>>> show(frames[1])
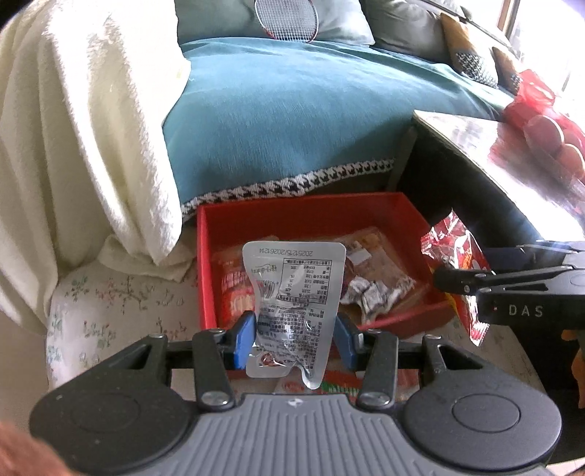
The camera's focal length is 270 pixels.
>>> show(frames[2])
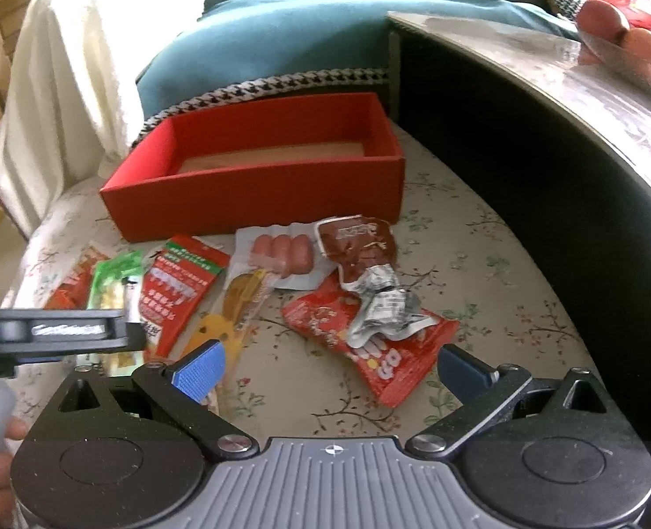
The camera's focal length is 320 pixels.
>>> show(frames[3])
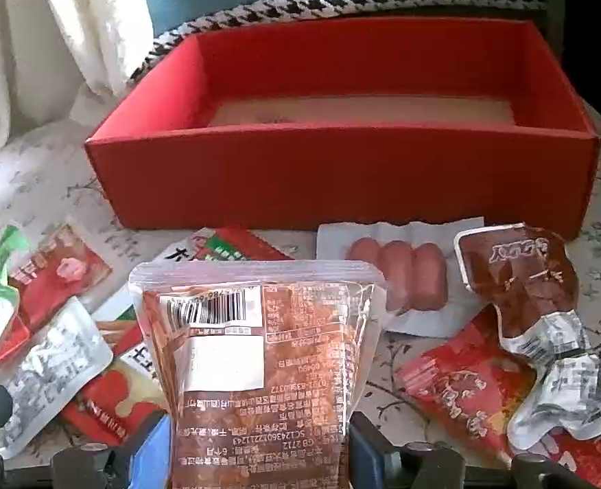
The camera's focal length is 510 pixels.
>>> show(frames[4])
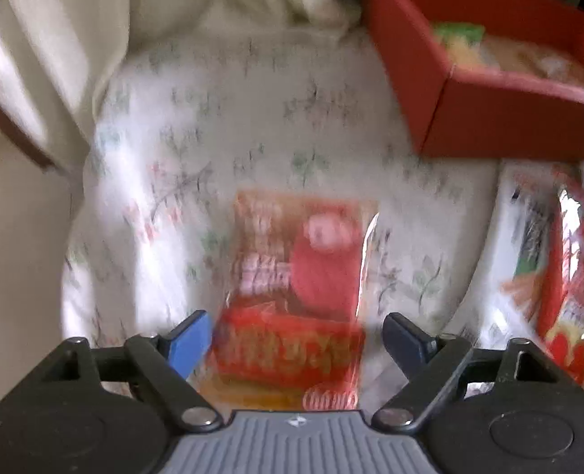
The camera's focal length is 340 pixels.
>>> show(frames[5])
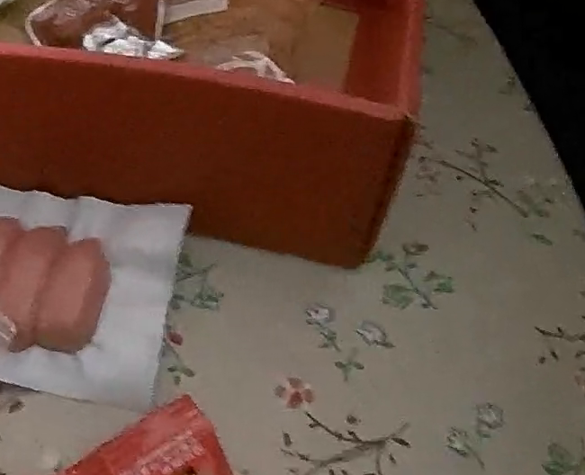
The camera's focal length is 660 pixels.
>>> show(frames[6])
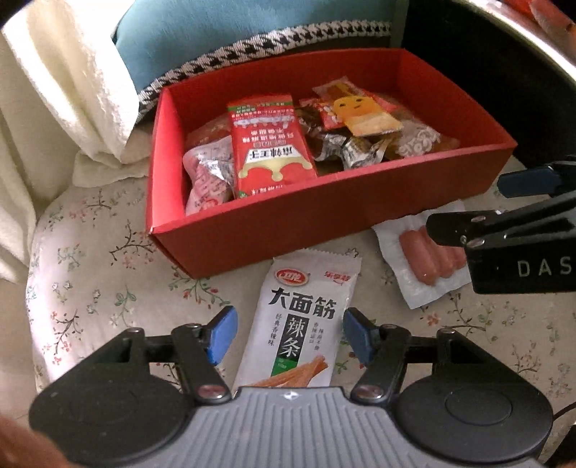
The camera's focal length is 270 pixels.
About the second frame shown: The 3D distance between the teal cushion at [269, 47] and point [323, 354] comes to 365 millimetres.
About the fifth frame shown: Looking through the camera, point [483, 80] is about 310 millimetres away.
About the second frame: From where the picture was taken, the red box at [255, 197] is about 267 millimetres away.
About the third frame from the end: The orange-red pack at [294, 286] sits 147 millimetres from the camera.
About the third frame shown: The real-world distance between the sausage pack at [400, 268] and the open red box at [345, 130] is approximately 71 millimetres.
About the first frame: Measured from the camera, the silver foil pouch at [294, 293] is 147 millimetres away.
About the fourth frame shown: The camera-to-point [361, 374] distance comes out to 136 millimetres.
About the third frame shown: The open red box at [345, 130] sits 243 millimetres from the camera.
